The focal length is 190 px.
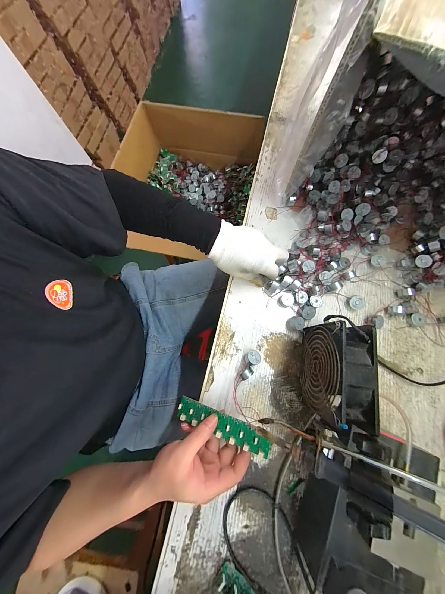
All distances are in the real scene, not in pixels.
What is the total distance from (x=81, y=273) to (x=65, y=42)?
1.322 m

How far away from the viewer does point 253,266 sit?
0.962ft

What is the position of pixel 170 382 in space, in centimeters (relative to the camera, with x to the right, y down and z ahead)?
(-12.1, 19.7, 43.9)

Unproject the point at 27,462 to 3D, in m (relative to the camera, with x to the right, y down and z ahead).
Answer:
(-0.213, 0.181, 0.208)

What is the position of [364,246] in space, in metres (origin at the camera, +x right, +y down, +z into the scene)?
(0.273, -0.097, 0.366)

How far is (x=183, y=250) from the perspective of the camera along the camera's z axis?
511 mm

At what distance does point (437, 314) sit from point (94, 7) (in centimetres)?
184.3

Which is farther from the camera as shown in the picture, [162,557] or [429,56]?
[162,557]

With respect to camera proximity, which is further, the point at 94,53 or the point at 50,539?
the point at 94,53

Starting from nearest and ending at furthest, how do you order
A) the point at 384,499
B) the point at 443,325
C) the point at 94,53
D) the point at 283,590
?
1. the point at 384,499
2. the point at 283,590
3. the point at 443,325
4. the point at 94,53

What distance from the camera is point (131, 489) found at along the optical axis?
247 mm

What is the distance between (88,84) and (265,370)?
1.554 metres

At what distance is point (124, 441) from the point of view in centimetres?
40.8

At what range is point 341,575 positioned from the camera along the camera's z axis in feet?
0.684

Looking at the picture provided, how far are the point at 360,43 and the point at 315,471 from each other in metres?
0.417

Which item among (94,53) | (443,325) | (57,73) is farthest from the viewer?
(94,53)

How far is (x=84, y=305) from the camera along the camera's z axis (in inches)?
11.16

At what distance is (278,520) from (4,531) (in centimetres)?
33.5

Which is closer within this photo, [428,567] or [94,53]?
[428,567]

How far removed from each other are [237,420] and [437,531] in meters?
0.188

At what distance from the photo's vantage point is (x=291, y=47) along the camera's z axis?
48.7cm

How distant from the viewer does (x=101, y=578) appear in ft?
1.598

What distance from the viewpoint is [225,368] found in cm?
32.8
